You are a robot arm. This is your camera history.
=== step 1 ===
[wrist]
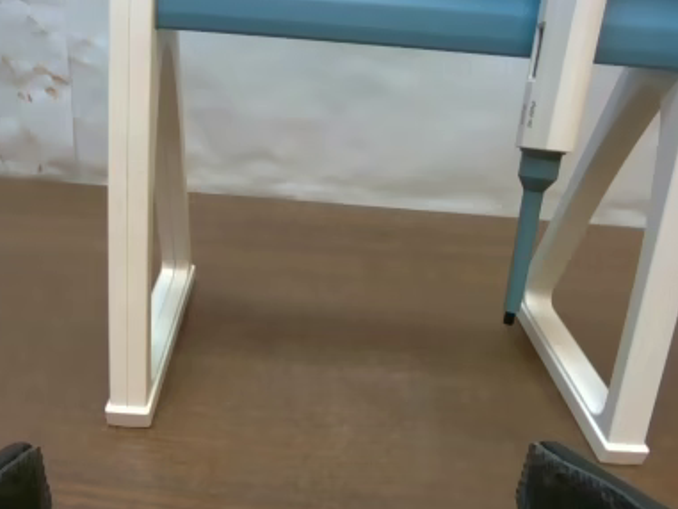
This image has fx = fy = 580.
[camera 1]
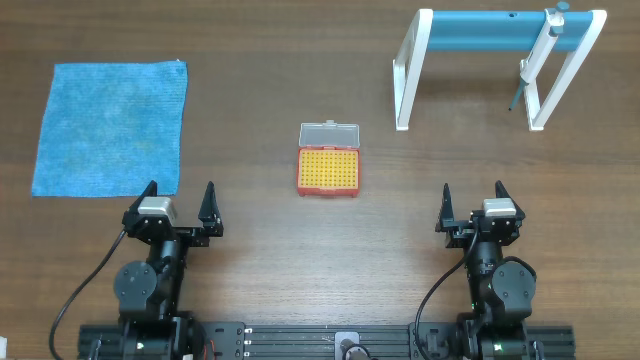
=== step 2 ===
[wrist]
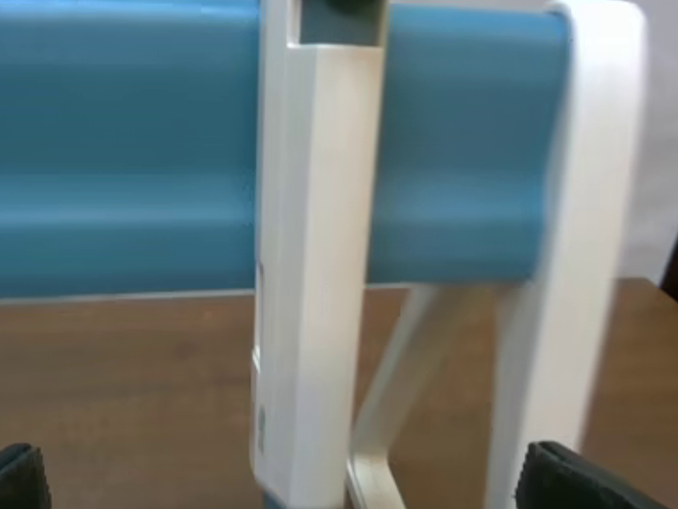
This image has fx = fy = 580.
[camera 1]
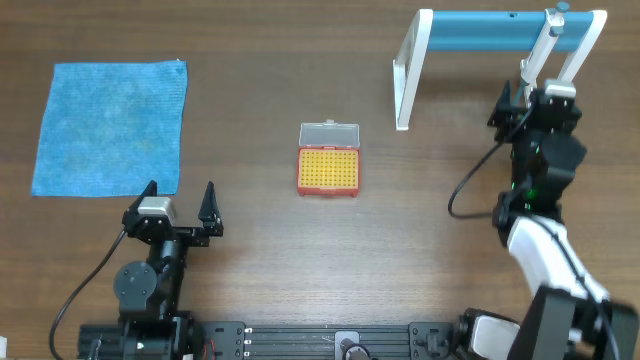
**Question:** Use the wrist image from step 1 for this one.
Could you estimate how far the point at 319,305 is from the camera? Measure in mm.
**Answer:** 453 mm

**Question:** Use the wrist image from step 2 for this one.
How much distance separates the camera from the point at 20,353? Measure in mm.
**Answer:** 411 mm

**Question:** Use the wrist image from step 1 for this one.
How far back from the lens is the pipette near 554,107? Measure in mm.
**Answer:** 276 mm

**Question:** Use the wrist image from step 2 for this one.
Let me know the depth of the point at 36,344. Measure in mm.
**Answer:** 421 mm

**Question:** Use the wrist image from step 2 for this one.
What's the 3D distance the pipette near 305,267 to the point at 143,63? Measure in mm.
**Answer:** 63 mm

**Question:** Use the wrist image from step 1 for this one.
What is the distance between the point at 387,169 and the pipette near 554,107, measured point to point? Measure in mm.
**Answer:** 341 mm

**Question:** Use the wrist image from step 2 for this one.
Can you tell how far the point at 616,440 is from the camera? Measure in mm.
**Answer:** 422 mm

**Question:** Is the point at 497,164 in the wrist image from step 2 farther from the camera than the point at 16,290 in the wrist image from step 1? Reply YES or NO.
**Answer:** NO

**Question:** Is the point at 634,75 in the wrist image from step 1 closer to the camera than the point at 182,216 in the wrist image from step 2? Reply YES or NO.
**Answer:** NO

